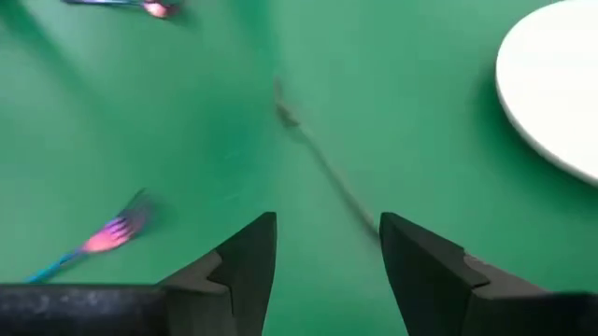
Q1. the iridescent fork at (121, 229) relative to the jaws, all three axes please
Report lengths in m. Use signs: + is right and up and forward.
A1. -0.158, -0.077, 0.119

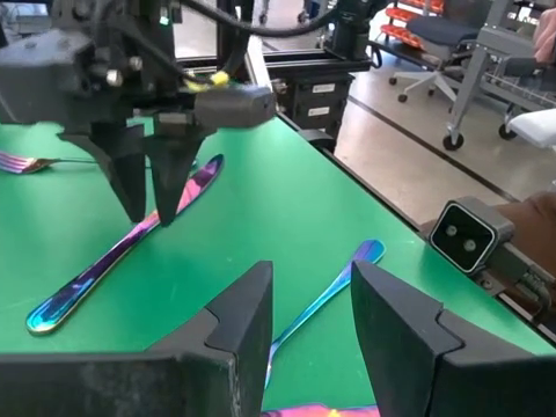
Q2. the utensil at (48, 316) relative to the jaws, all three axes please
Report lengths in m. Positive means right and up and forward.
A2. -0.153, -0.081, 0.093

